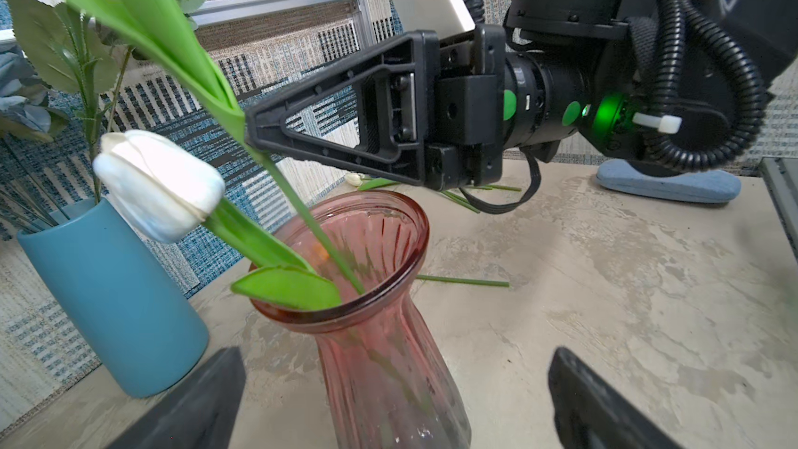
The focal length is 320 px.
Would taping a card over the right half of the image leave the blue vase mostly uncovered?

yes

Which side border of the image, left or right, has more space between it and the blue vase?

right

